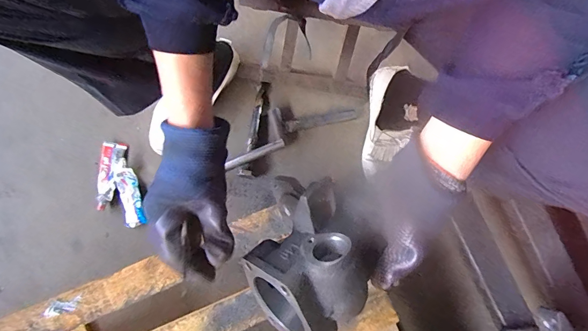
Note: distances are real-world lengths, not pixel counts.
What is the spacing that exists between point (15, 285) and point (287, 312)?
541 millimetres

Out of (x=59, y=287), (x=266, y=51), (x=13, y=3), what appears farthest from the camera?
(x=59, y=287)

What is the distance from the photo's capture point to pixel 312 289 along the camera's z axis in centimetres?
31.7

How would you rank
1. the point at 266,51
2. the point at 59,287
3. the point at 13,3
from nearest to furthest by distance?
the point at 13,3 < the point at 266,51 < the point at 59,287

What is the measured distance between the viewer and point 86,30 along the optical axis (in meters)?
0.368

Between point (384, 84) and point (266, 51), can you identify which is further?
point (384, 84)

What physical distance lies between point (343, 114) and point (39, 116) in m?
0.589

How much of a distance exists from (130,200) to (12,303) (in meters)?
0.261

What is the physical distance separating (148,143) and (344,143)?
379mm

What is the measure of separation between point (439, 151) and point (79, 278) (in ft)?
2.044

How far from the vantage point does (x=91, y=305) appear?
492mm

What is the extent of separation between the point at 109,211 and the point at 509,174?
0.639 metres

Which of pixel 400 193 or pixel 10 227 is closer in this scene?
pixel 400 193

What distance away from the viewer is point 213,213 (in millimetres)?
326

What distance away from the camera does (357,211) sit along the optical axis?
371 mm

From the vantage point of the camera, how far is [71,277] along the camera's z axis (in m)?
0.629

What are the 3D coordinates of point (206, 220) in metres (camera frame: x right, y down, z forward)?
(-0.079, 0.050, 0.329)

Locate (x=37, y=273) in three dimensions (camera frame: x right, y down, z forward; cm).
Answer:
(-45.0, 18.9, 63.4)

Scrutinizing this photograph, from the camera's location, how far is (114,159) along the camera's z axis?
26.18 inches

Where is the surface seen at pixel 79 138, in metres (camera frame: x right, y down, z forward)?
(-0.407, -0.050, 0.686)

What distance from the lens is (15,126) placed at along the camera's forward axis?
0.683 metres

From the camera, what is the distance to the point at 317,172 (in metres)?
0.712

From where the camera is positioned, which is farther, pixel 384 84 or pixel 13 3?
pixel 384 84
